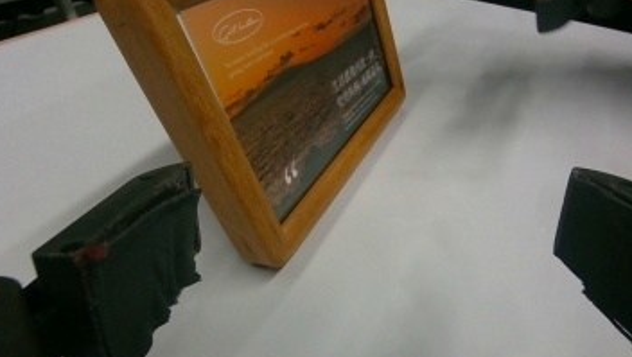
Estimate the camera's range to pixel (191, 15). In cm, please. about 13.5 cm
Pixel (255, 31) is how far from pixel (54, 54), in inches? about 10.0 in
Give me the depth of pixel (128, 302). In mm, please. about 67 mm
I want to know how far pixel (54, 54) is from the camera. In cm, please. about 32.7 cm
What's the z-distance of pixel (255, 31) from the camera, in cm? about 16.0 cm
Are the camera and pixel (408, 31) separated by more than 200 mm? yes
